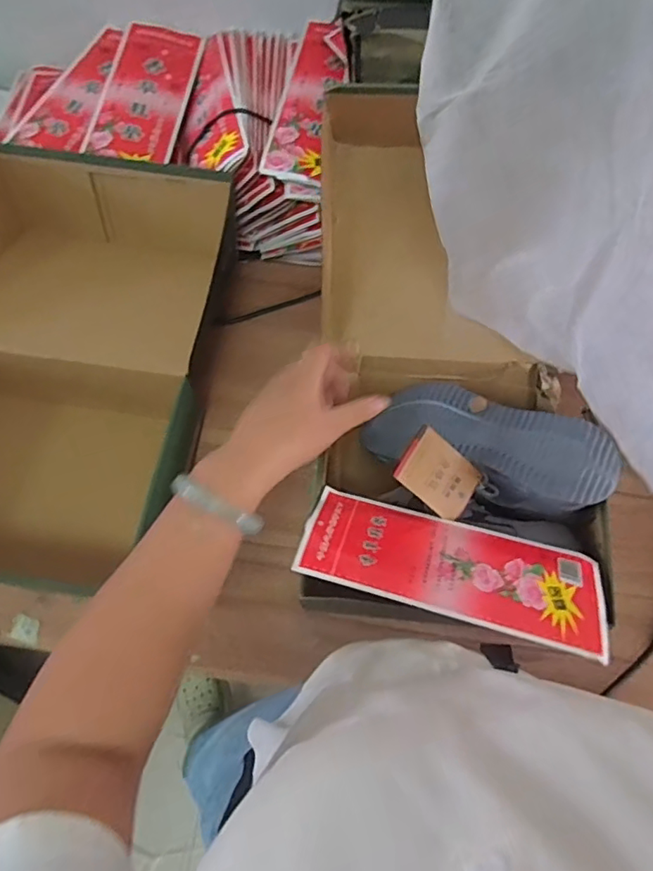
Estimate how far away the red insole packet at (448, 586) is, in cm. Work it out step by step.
Edges: (305, 524), (606, 612)
True size ≈ 31.6 cm
Apparent size = √((606 − 305)² + (612 − 524)²) = 314 px
Focal length ≈ 550 px
Distance from the camera = focal length × true size / apparent size = 550 × 31.6 / 314 = 55.4 cm
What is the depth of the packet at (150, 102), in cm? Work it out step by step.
Edges: (164, 27), (122, 159)
True size ≈ 20.4 cm
Apparent size = √((164 − 122)² + (159 − 27)²) = 139 px
Distance from the camera = focal length × true size / apparent size = 550 × 20.4 / 139 = 80.7 cm
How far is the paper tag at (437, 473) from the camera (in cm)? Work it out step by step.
Edges: (407, 449), (469, 502)
True size ≈ 8.9 cm
Apparent size = √((469 − 407)² + (502 − 449)²) = 82 px
Distance from the camera = focal length × true size / apparent size = 550 × 8.9 / 82 = 59.7 cm
